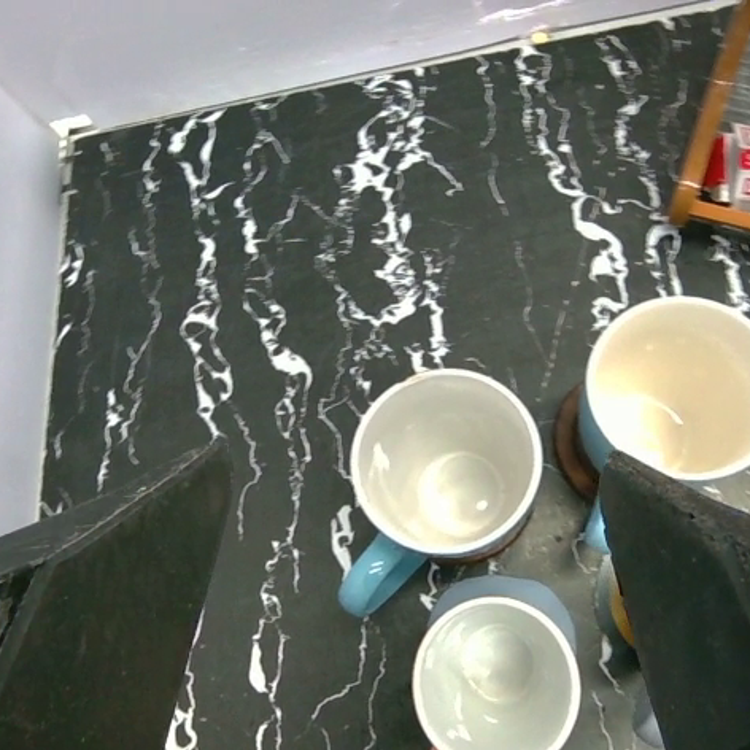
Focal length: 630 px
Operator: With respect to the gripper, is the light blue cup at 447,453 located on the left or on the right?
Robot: right
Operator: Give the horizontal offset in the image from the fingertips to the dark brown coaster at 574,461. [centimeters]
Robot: Probably 9.1 centimeters to the right.
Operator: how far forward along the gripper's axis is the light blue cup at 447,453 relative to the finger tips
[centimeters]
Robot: That'd be 12.2 centimeters.
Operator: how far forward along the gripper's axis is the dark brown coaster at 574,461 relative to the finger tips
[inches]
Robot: 4.7 inches from the fingertips.
